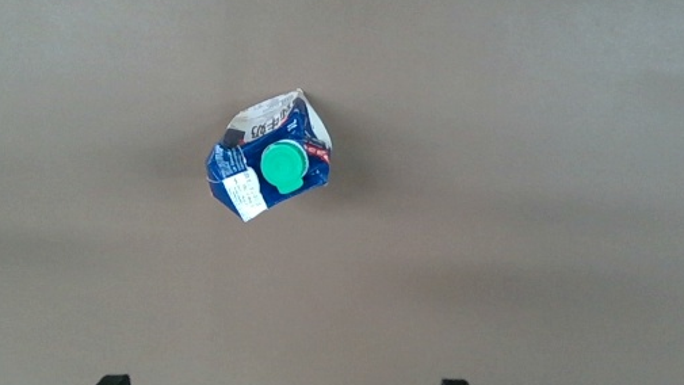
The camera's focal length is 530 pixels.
For my lab report, what is the width of the green cap, in cm? Reply in plain English.
Answer:
3.3 cm, roughly.
For this image, determine the depth of the green cap. [cm] Reply in plain English.
Answer:
Roughly 37.4 cm.
